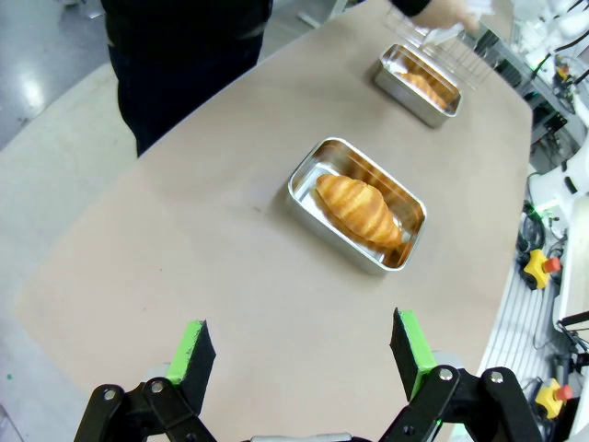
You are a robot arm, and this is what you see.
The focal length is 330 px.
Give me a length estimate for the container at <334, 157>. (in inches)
7.5 inches

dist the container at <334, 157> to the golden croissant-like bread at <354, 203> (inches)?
3.0 inches

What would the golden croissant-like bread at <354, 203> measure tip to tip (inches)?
4.7 inches

